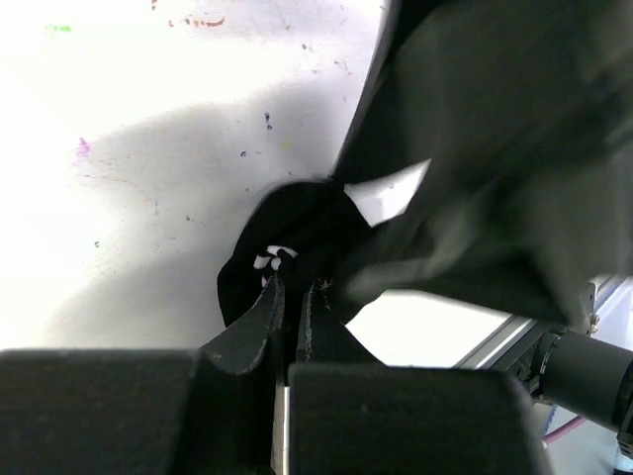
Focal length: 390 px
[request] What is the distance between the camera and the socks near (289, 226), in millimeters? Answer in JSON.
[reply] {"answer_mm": 150}
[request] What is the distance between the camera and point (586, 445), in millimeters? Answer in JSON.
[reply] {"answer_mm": 497}
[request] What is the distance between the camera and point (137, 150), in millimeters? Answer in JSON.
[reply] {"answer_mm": 121}
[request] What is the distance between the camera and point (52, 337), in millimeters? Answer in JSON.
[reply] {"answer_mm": 116}
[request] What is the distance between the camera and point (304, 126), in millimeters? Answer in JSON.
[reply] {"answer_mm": 156}
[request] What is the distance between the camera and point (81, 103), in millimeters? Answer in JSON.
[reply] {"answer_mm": 110}
